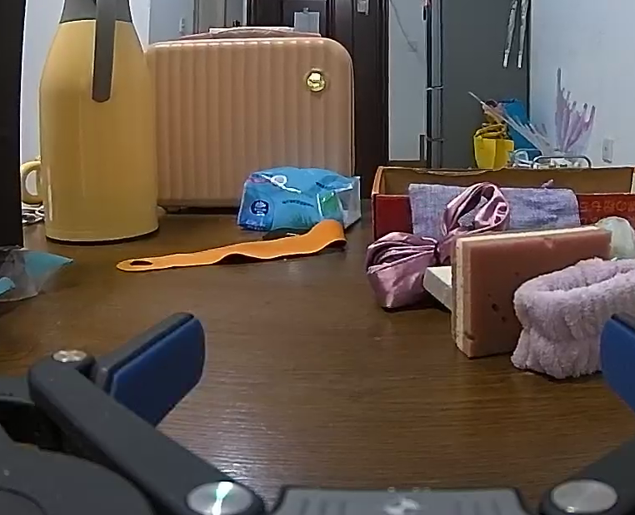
* **sensor-to-pixel (x=189, y=155) distance (cm):** 81.3
* **pixel (x=372, y=106) depth value (cm):** 488.2
* **est. distance pixel (x=87, y=86) to pixel (x=111, y=84) (cm):** 2.8
* **front-most of pixel (x=479, y=111), pixel (x=87, y=86):** pixel (x=87, y=86)
* **pixel (x=473, y=43) distance from viewpoint (cm):** 312.1
* **lens-to-pixel (x=111, y=84) distance (cm):** 60.9
* **pixel (x=241, y=35) distance from viewpoint (cm):** 83.6
* **Euclidean pixel (x=473, y=43)–pixel (x=189, y=155) (cm):** 271.1
